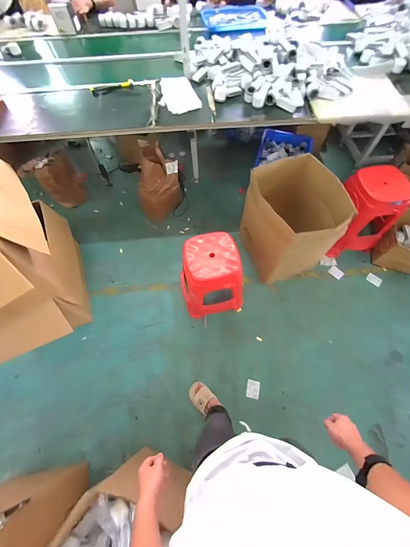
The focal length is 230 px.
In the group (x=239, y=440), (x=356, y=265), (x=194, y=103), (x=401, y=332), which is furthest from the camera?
(x=356, y=265)

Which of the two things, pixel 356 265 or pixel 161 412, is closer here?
pixel 161 412

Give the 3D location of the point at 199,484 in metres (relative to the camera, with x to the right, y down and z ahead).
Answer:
(-0.013, 0.459, 0.502)

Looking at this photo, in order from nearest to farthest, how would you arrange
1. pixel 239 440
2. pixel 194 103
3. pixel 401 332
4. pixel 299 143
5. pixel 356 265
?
1. pixel 239 440
2. pixel 194 103
3. pixel 401 332
4. pixel 356 265
5. pixel 299 143

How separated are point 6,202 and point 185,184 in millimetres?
1348

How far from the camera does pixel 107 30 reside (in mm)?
1741

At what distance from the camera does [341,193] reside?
122.4 cm

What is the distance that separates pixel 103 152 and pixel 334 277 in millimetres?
2269

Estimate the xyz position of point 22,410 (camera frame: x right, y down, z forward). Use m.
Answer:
(-1.103, 0.828, 1.396)

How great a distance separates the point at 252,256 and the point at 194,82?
3.569 ft

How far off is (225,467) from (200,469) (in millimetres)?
65

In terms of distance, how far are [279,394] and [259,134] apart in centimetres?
201.5

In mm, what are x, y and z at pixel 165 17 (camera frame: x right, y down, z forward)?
(-274, -1777, 1601)

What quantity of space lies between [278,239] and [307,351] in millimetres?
798

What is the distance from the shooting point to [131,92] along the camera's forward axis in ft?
4.48

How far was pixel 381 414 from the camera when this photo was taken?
129.2 centimetres

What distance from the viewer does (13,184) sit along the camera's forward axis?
1011 millimetres

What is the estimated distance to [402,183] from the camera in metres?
1.24

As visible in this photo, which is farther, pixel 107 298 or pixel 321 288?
pixel 107 298

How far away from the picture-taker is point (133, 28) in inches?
65.04

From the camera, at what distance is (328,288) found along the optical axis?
1616 mm

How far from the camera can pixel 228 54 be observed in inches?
51.85

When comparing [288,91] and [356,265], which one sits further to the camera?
[356,265]
